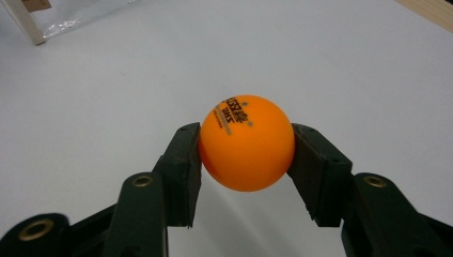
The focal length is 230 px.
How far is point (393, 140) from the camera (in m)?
0.191
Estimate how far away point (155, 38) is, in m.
0.228
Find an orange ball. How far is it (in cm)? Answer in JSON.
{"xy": [246, 141], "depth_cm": 7.0}
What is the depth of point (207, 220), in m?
0.158
